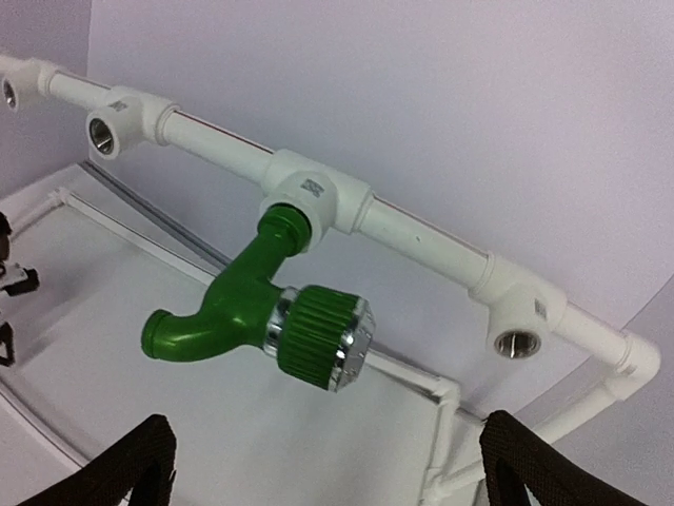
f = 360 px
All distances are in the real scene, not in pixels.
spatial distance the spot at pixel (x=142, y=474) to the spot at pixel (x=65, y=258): 65.2 cm
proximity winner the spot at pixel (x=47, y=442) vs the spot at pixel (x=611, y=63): the spot at pixel (x=611, y=63)
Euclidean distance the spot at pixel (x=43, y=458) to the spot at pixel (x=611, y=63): 82.5 cm
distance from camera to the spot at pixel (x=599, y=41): 26.9 cm
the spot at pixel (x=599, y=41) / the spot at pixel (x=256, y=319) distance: 43.1 cm
